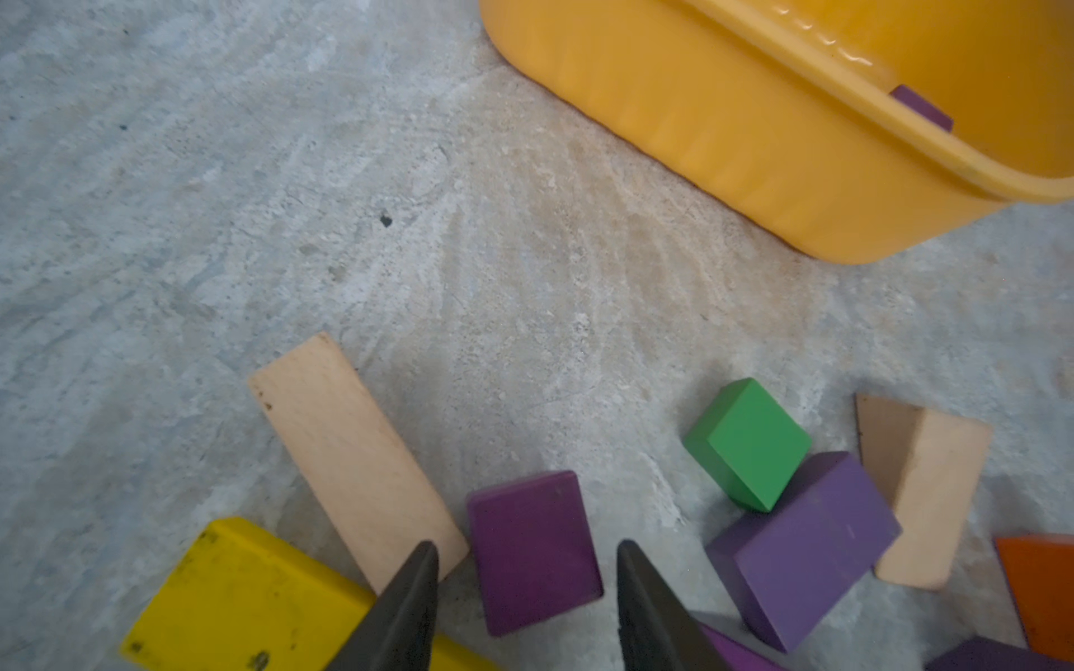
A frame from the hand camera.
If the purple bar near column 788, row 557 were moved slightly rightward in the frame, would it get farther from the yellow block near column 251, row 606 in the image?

Yes.

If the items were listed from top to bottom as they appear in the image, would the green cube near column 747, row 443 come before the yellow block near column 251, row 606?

Yes.

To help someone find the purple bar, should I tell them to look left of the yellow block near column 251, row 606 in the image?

No.

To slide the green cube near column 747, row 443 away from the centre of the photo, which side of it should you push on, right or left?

Left.

